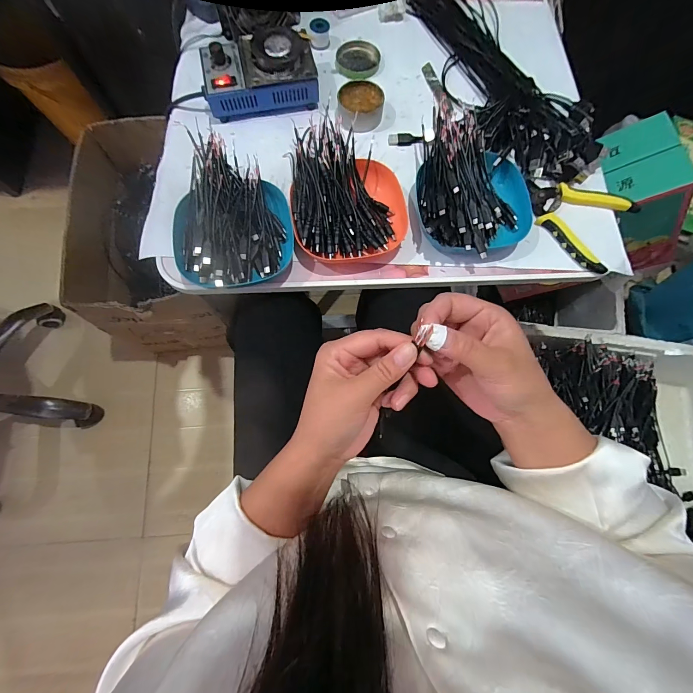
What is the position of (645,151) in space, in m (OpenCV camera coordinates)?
(0.508, -0.331, 0.572)

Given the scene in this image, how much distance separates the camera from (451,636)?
19.6 centimetres

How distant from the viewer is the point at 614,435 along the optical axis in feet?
1.800

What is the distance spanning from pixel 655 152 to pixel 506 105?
0.313m

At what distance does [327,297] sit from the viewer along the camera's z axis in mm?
960

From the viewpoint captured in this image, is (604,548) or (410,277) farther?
(410,277)

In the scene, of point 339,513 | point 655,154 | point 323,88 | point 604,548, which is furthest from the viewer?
point 655,154

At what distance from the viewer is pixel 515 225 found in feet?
1.392

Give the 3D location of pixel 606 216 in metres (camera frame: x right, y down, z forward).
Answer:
(0.335, -0.168, 0.434)

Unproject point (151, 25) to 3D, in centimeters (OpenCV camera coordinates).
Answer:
(-33.0, -54.2, 56.9)

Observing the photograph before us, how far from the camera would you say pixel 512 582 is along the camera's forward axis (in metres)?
0.214

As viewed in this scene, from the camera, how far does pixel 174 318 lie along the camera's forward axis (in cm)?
72.1

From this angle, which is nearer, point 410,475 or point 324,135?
point 410,475

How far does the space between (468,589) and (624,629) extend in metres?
0.080

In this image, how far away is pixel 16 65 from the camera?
793mm

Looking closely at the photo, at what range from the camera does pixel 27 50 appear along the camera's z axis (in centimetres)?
78.7

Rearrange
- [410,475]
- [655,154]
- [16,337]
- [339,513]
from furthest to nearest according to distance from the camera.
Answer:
[16,337]
[655,154]
[410,475]
[339,513]

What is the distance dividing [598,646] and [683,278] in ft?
2.759

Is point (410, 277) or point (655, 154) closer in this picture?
point (410, 277)

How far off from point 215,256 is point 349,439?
0.882 ft

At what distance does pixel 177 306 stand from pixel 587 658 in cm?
74.9

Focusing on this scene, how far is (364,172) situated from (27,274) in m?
1.235

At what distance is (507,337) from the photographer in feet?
0.836
